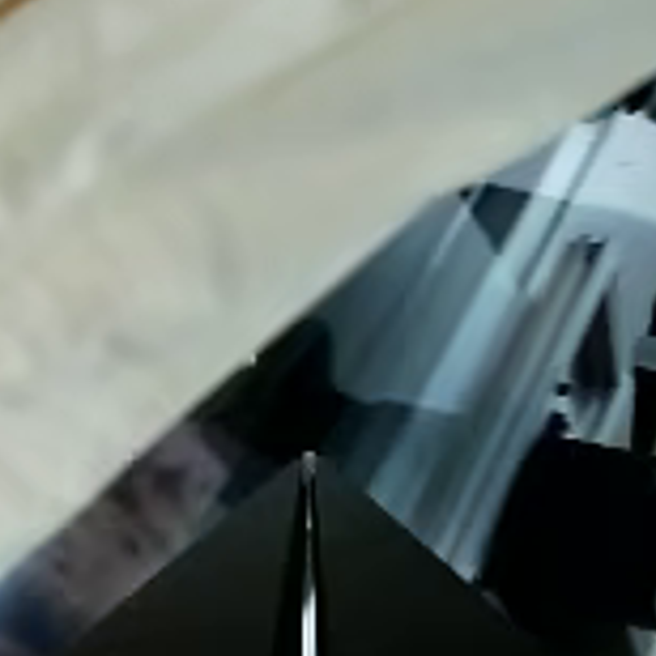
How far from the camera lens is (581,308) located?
0.609 metres

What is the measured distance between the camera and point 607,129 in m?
0.626

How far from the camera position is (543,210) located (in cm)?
55.9

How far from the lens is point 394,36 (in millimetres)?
387

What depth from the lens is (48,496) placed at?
11.20 inches

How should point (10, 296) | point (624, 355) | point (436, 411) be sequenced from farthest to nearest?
point (624, 355), point (436, 411), point (10, 296)

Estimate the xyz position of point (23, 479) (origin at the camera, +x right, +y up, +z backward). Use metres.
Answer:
(-0.083, -0.041, -0.276)

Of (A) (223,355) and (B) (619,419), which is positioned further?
(B) (619,419)

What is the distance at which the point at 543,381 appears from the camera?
0.578 meters

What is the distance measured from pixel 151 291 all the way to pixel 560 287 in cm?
36.4

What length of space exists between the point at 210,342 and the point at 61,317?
0.217 ft

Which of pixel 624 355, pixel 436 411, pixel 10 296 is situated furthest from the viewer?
pixel 624 355

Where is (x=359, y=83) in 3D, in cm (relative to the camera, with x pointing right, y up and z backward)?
(1.2, 8.9, -37.3)

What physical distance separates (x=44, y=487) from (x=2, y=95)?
10.8 centimetres

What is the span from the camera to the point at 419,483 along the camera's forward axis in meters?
0.497

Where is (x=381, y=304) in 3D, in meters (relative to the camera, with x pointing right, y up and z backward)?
(0.024, 0.010, -0.459)

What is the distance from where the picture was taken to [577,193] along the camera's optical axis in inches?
23.76

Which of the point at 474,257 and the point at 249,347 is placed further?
the point at 474,257

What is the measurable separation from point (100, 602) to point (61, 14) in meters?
0.190

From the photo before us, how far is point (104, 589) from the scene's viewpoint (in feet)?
1.112

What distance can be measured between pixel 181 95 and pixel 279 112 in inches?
1.93

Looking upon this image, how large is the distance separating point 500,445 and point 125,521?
27.0cm

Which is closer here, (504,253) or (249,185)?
(249,185)
